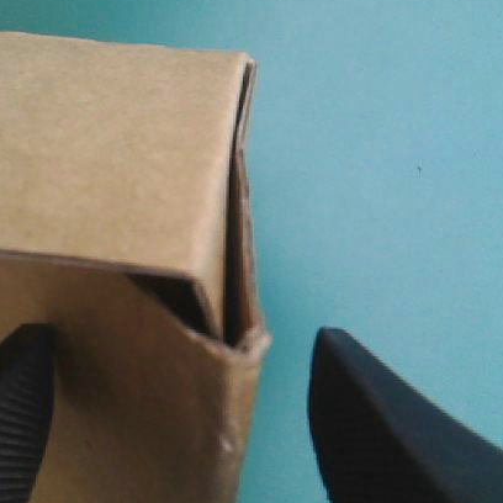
Is the teal-green cover @ 423,128 still farther away than 60 millimetres along the line the tool tip is pointing? Return a boolean.
true
How far left/right must the TCP travel to sit in line with the teal-green cover @ 423,128? A rough figure will do. Spell it out.
one hundred one millimetres right
Determine the vertical component, in the gripper camera image, of the teal-green cover @ 423,128's offset from the gripper's pointing line. A rough figure will do. Spell it out.
fifteen millimetres up
